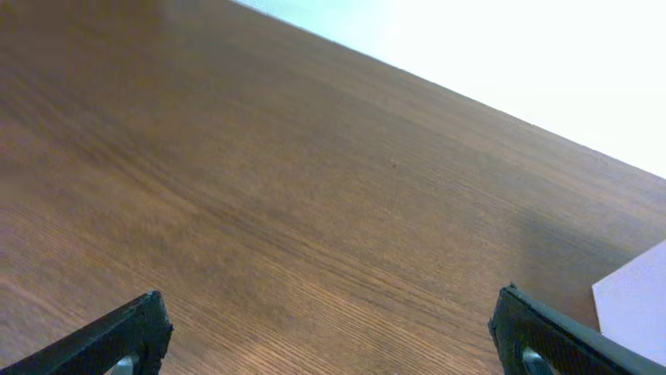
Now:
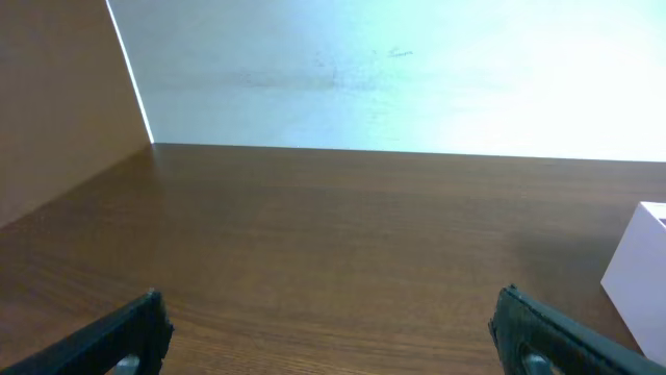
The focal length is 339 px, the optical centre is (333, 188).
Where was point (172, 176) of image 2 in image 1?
[179, 22]
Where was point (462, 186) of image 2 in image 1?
[487, 143]
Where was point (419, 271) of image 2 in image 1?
[418, 212]
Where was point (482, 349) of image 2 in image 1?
[456, 309]
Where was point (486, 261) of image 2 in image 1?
[487, 226]
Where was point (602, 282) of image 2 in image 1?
[593, 287]
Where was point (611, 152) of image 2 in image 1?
[650, 162]
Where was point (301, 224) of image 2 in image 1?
[308, 122]
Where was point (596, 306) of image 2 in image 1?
[580, 305]
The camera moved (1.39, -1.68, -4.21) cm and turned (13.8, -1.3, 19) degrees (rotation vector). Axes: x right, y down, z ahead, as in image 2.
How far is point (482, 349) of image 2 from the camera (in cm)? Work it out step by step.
Same point in image 1: (456, 309)
Lens distortion: small
Without the rotation = (456, 309) rotated by (-13.8, 1.3, -19) degrees = (530, 355)
Parallax in x = 530 - 482 = 48 px
Pixels from centre = 530 - 333 = 197 px
Depth = (focal length * move right - pixels from centre * move ahead) / parallax = (339 * 1.39 - 197 * (-4.21)) / 48 = (471.21 - (-829.37)) / 48 = 1300.58 / 48 = 27.1 cm
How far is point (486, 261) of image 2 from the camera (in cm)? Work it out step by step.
Same point in image 1: (487, 226)
Lens distortion: small
Without the rotation = (487, 226) rotated by (-13.8, 1.3, -19) degrees = (521, 254)
Parallax in x = 521 - 486 = 35 px
Pixels from centre = 521 - 333 = 188 px
Depth = (focal length * move right - pixels from centre * move ahead) / parallax = (339 * 1.39 - 188 * (-4.21)) / 35 = (471.21 - (-791.48)) / 35 = 1262.69 / 35 = 36.1 cm
